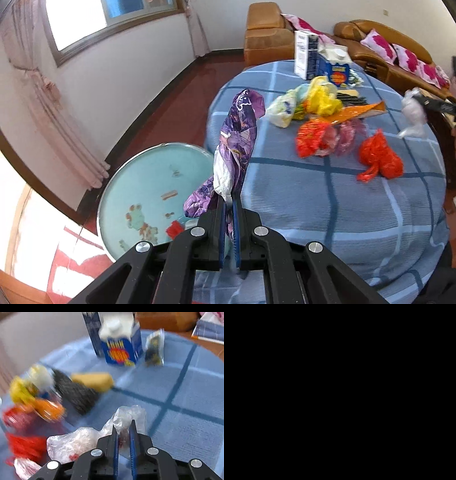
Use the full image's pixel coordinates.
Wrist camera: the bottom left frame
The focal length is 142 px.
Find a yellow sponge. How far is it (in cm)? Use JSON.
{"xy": [93, 381], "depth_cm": 24.7}
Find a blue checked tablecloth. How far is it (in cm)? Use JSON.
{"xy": [192, 434], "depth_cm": 16.7}
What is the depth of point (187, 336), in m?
0.849
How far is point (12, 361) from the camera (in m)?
1.053
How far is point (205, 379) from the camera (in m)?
0.229
